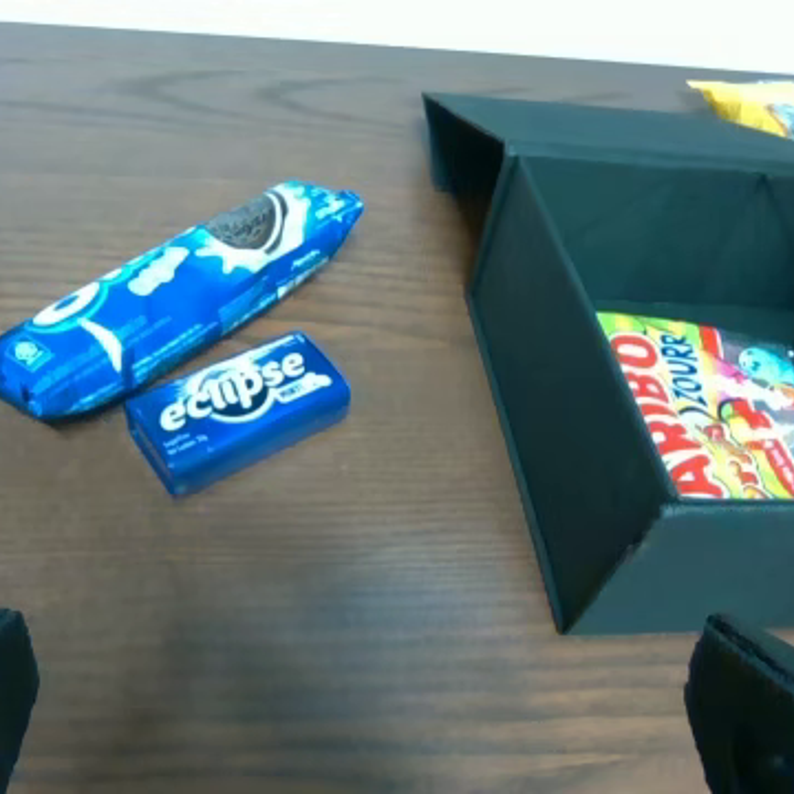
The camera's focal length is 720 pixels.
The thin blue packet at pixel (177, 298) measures 43 mm across.
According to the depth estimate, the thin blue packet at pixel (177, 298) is 281 mm from the camera.
